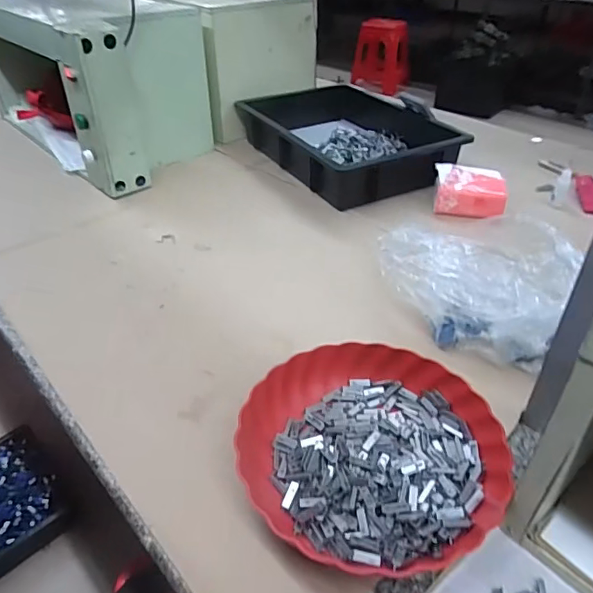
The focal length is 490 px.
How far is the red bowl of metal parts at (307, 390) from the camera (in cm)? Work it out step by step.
Edge pixels: (235, 458), (511, 458)
Physical size ≈ 26.8 cm
Size in pixels = 511 - 235 = 276 px
Depth = focal length × physical size / size in pixels = 490 × 26.8 / 276 = 47.6 cm
